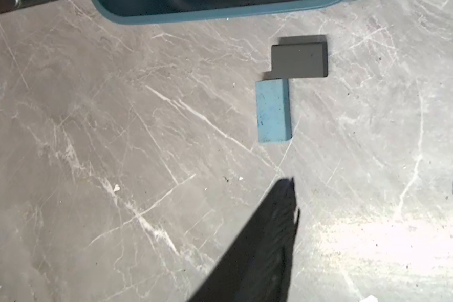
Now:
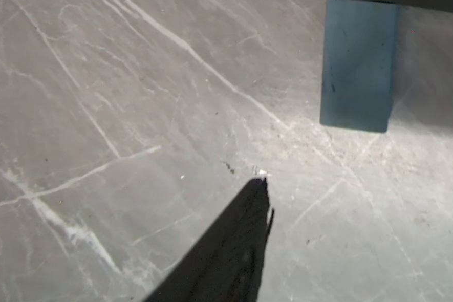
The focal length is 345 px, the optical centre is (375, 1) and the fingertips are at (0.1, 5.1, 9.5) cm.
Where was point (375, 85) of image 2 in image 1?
[278, 119]
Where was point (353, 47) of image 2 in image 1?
[267, 102]
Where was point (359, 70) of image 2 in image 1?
[271, 112]
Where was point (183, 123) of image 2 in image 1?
[205, 158]
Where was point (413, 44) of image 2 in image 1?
[297, 96]
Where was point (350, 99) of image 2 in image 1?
[269, 128]
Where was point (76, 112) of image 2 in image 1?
[158, 163]
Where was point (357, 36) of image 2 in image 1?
[268, 97]
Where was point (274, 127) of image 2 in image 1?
[244, 152]
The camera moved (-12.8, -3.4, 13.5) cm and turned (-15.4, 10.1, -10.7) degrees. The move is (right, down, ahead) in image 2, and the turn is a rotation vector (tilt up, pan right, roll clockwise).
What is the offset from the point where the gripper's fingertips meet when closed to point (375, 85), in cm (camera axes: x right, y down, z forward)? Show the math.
In image 1: (278, 119)
Lens distortion: small
Without the rotation = (278, 119) rotated by (15.4, -10.1, 10.7) degrees = (202, 1)
Parallax in x = 202 − 375 = -173 px
Pixels from centre = 202 − 375 = -173 px
Depth = (focal length × move right − pixels from centre × move ahead) ÷ parallax = (345 × (-12.8) − (-173) × 13.5) ÷ (-173) = (-4416 − (-2335.5)) ÷ (-173) = -2080.5 ÷ (-173) = 12.0 cm
Right of the camera ≈ 0.0 cm
Down from the camera ≈ 2.7 cm
Offset = (right, down, depth) − fingertips = (0.0, 2.7, 12.0) − (0.1, 5.1, 9.5) = (-0.1, -2.4, 2.5) cm
Would the fingertips close on that exact spot? no
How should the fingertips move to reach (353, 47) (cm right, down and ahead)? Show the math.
In image 1: (267, 102)
Lens distortion: small
Without the rotation = (267, 102) rotated by (15.4, -10.1, 10.7) degrees = (191, -17)
Parallax in x = 191 − 353 = -162 px
Pixels from centre = 191 − 375 = -184 px
Depth = (focal length × move right − pixels from centre × move ahead) ÷ parallax = (345 × (-12.8) − (-184) × 13.5) ÷ (-162) = (-4416 − (-2484)) ÷ (-162) = -1932 ÷ (-162) = 11.9 cm
Right of the camera = (x − centre x) × depth ÷ focal length = (353 − 375) × 11.9 ÷ 345 = -0.8 cm
Down from the camera = (y − centre y) × depth ÷ focal length = (47 − 1) × 11.9 ÷ 345 = 1.6 cm
Offset = (right, down, depth) − fingertips = (-0.8, 1.6, 11.9) − (0.1, 5.1, 9.5) = (-0.9, -3.5, 2.4) cm
Would the fingertips close on that exact spot? no
